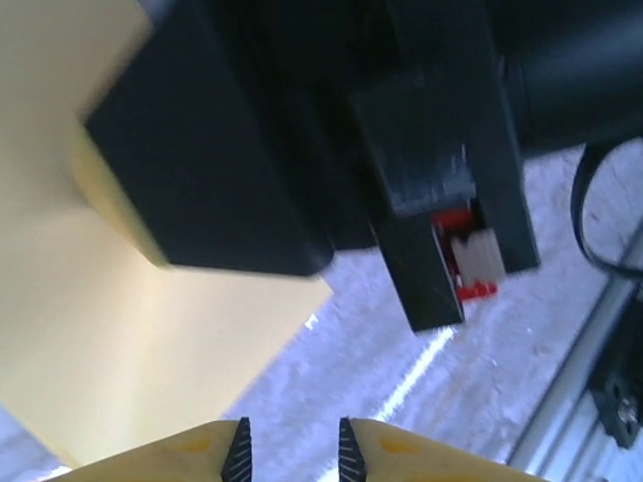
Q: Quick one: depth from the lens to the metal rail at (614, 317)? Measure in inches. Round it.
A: 14 in.
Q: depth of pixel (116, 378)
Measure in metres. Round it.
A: The camera is 0.14 m from pixel (116, 378).
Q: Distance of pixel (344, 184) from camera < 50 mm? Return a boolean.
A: False
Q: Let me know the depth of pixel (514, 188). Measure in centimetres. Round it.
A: That's 7 cm.
